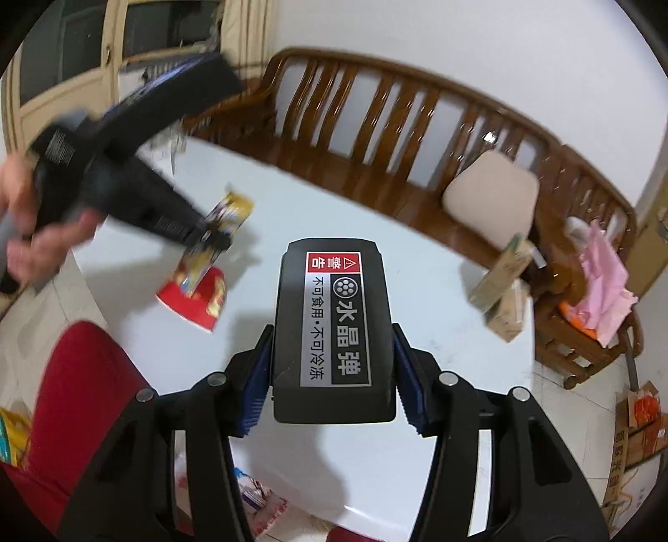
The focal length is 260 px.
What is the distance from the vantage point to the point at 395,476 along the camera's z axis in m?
0.20

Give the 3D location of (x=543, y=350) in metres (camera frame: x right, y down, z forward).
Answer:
(0.912, 0.361, 0.801)

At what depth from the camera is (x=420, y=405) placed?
6.9 centimetres

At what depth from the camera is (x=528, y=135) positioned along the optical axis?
0.85 m

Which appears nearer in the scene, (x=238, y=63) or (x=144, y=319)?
(x=144, y=319)

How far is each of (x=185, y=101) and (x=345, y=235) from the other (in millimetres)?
370

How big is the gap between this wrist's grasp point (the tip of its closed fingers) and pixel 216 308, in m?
0.21

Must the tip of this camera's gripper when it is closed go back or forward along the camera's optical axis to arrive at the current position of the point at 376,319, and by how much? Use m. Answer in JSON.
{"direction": "back", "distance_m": 0.022}

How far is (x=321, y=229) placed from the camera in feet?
1.47

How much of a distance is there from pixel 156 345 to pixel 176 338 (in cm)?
2.9

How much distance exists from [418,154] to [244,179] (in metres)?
0.99

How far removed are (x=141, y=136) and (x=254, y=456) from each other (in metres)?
0.28

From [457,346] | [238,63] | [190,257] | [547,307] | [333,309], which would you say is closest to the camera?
[333,309]

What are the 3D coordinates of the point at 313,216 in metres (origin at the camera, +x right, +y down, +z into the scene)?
(-0.039, -0.096, 0.471)

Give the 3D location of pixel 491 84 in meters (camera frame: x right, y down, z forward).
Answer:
(0.752, -0.878, 0.821)

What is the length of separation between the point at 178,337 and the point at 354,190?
36.39 inches

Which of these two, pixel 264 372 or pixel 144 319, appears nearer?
pixel 264 372

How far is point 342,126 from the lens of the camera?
1.27m

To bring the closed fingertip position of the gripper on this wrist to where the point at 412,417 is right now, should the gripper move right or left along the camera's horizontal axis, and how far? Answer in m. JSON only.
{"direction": "right", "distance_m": 0.025}

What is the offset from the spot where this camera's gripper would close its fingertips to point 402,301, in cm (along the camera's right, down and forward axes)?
(9.9, 1.3, 23.7)

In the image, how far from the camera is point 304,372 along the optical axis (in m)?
0.09

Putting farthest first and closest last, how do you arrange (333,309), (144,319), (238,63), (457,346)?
(238,63)
(457,346)
(144,319)
(333,309)

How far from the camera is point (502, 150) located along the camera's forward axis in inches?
37.65

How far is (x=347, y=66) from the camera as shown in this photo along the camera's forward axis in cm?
107.4

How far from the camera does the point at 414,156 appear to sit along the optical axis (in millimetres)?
1131

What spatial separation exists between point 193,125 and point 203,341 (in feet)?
3.57

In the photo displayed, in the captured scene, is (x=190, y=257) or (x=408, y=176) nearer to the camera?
(x=190, y=257)
